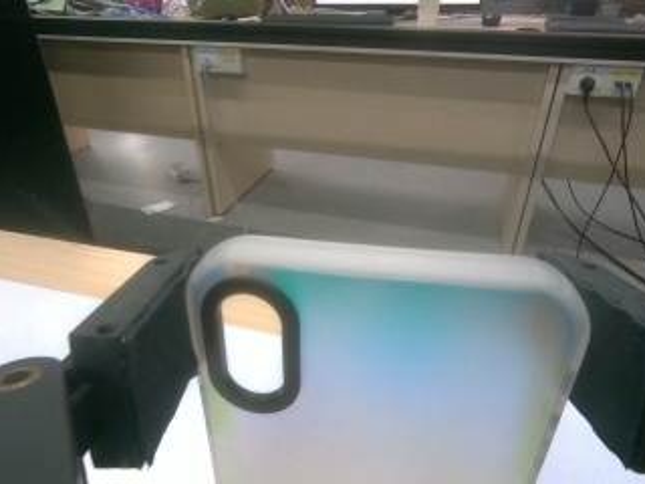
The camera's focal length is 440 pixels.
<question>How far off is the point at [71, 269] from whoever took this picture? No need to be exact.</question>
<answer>Approximately 0.5 metres.</answer>
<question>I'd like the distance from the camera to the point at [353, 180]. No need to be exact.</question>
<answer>2.2 metres from the camera.</answer>
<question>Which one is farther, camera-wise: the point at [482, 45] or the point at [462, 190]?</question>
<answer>That would be the point at [462, 190].</answer>
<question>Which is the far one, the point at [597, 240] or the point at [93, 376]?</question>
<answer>the point at [597, 240]</answer>
